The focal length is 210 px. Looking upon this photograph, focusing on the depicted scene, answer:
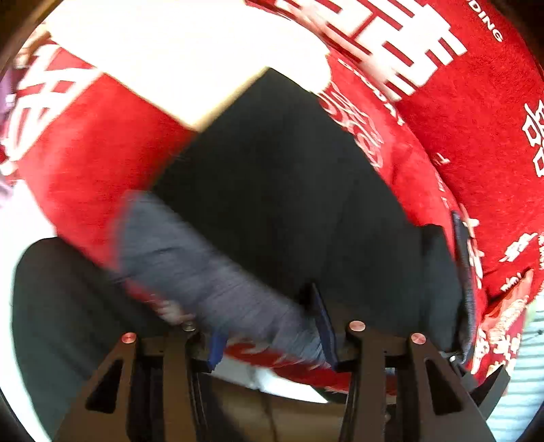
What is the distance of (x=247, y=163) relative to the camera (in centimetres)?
11.5

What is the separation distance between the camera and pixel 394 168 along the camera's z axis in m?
0.297

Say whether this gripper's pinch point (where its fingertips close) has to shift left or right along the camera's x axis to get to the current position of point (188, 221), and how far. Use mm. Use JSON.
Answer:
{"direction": "left", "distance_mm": 42}

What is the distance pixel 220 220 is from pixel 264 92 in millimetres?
93

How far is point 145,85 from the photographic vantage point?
10.9 cm

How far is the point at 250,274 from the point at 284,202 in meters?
0.046

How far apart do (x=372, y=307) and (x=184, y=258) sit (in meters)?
0.154

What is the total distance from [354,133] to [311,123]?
0.120m

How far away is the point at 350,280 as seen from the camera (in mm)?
149

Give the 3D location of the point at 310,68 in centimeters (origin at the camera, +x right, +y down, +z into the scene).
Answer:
(4.6, -20.5, 20.2)

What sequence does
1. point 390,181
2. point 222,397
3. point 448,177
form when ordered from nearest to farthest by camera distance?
point 222,397 → point 390,181 → point 448,177

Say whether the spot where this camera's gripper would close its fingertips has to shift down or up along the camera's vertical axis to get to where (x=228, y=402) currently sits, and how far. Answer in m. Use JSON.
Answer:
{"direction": "down", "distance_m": 0.143}

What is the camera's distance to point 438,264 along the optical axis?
0.696 ft

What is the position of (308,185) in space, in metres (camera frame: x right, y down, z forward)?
(0.022, -0.030, 0.131)

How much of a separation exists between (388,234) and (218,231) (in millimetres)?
153

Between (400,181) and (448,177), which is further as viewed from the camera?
(448,177)

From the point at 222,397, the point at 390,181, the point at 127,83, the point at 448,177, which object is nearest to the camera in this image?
the point at 127,83

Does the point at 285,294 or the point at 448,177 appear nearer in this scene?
the point at 285,294

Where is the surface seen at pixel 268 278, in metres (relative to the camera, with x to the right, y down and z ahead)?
(-0.003, 0.027, 0.118)

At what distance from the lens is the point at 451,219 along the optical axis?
0.360m

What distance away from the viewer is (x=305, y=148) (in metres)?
0.131

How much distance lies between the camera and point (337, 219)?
5.68 inches

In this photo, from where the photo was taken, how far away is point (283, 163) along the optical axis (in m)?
0.123

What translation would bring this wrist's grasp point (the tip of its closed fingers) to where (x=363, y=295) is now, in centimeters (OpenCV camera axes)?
(7.4, 1.7, 2.4)

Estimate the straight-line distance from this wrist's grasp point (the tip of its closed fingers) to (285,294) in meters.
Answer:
0.012

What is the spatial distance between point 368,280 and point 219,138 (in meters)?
0.151

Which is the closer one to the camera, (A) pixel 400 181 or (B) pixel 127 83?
(B) pixel 127 83
